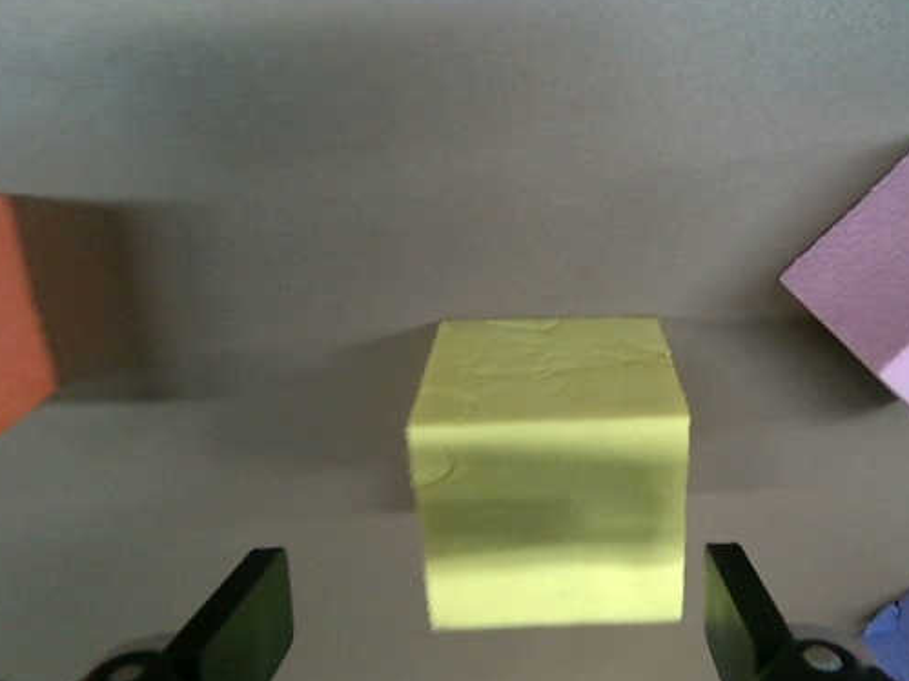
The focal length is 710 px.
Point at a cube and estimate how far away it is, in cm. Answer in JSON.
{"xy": [551, 423], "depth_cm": 15.5}
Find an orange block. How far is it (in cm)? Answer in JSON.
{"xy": [4, 350], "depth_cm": 19.8}
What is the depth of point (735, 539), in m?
0.241
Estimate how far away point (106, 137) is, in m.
0.186
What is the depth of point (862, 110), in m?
0.187
